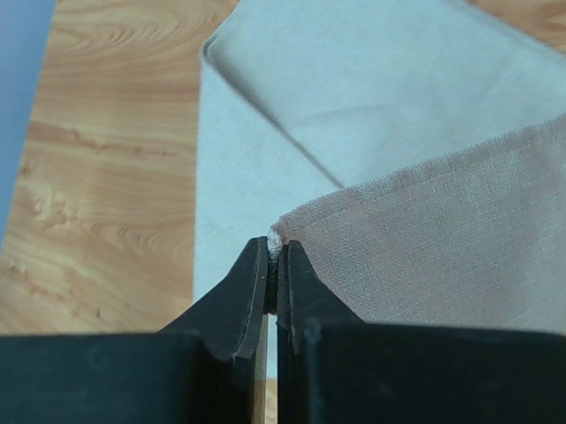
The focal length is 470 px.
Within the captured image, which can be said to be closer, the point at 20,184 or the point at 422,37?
the point at 422,37

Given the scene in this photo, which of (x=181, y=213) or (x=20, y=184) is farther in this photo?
(x=20, y=184)

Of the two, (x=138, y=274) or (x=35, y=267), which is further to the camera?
(x=35, y=267)

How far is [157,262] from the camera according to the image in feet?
1.345

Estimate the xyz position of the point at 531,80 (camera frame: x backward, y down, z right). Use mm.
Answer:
(-256, -73, 138)

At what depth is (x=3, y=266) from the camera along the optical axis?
0.559 metres

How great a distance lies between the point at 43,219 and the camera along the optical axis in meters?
0.521

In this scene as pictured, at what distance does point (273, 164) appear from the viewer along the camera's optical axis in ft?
1.138

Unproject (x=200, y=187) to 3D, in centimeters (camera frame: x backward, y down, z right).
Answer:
(-38.2, -2.1, -6.9)

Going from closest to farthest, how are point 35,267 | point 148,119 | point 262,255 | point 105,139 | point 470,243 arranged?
point 262,255
point 470,243
point 148,119
point 105,139
point 35,267

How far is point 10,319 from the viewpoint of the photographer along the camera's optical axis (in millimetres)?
534

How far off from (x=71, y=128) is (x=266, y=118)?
27.5 cm

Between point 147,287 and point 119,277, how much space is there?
0.041m

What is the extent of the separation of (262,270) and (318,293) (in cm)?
2.0

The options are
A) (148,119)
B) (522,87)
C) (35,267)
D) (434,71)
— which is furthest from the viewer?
(35,267)

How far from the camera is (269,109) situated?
14.05 inches

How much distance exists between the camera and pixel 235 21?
15.20 inches

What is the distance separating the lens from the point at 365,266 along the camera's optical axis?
164 millimetres

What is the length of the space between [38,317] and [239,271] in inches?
18.71

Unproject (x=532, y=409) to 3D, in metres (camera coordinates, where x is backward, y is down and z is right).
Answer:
(-0.031, 0.013, 0.017)

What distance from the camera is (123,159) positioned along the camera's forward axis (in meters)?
0.453

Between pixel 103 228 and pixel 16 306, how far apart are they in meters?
0.177

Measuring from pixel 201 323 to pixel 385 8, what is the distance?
0.953ft
